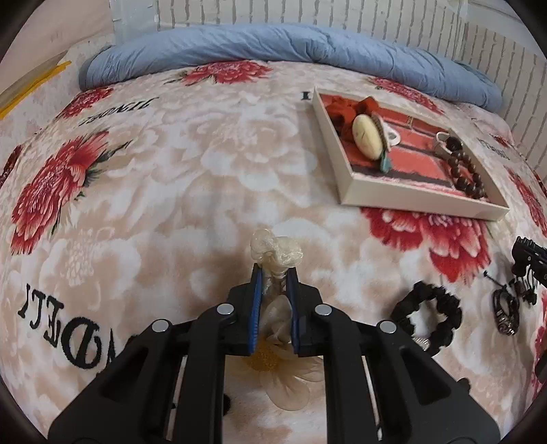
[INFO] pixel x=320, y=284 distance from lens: 14.6 cm
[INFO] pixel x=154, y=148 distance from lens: 23.4 cm
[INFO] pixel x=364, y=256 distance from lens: 16.1 cm
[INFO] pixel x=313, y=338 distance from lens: 6.4 cm
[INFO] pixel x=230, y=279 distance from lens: 14.3 cm
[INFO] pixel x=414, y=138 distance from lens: 30.0 cm
